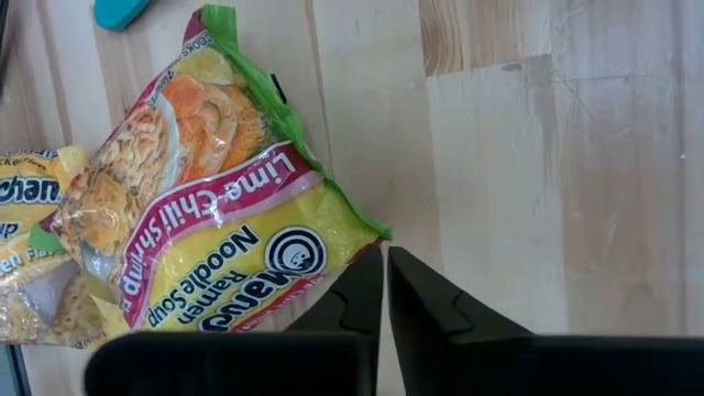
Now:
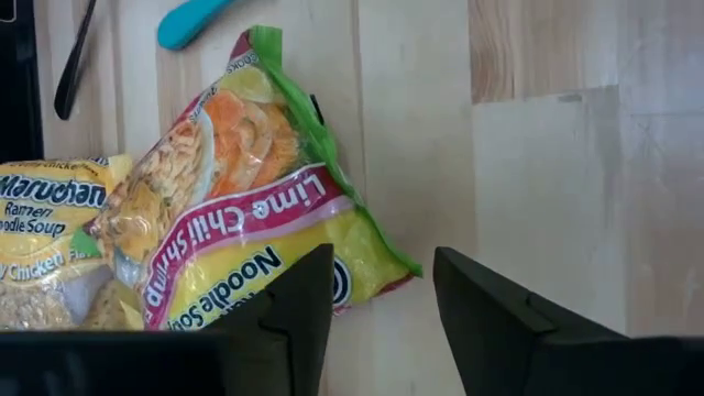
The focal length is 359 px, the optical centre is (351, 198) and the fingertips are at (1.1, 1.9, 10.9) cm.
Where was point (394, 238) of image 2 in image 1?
[362, 206]
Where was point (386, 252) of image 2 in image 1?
[356, 220]
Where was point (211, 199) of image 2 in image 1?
[181, 185]
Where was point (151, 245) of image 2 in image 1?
[121, 236]
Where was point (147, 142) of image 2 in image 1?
[99, 130]
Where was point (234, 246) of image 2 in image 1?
[210, 228]
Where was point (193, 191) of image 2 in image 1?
[160, 178]
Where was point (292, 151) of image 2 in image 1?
[257, 131]
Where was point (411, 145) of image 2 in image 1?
[372, 117]
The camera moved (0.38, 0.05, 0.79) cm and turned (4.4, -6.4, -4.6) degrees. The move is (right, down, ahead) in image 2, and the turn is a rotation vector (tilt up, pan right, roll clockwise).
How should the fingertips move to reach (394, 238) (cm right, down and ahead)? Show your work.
In image 1: (362, 206)
Lens distortion: small
Without the rotation = (362, 206) rotated by (-4.4, 6.4, 4.6) degrees = (401, 236)
Disparity in x = 401 - 394 = 7 px, too small to triangulate
Depth by eye: about 14.5 cm
Right of the camera = (x - centre x) * depth / focal length = (394 - 351) * 14.5 / 359 = 1.7 cm
Down from the camera = (y - centre y) * depth / focal length = (238 - 198) * 14.5 / 359 = 1.6 cm
From the fingertips = (right, down, depth) - fingertips = (1.7, 1.6, 14.5) - (1.1, 1.9, 10.9) = (0.6, -0.3, 3.6) cm
Between the fingers? no
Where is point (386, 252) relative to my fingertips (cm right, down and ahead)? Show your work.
In image 1: (356, 220)
Lens distortion: small
Without the rotation = (356, 220) rotated by (-4.4, 6.4, 4.6) degrees = (394, 250)
Disparity in x = 394 - 386 = 8 px, too small to triangulate
Depth by eye: about 12.7 cm
Right of the camera = (x - centre x) * depth / focal length = (386 - 351) * 12.7 / 359 = 1.2 cm
Down from the camera = (y - centre y) * depth / focal length = (252 - 198) * 12.7 / 359 = 1.9 cm
From the fingertips = (right, down, depth) - fingertips = (1.2, 1.9, 12.7) - (1.1, 1.9, 10.9) = (0.1, 0.0, 1.8) cm
Between the fingers? no
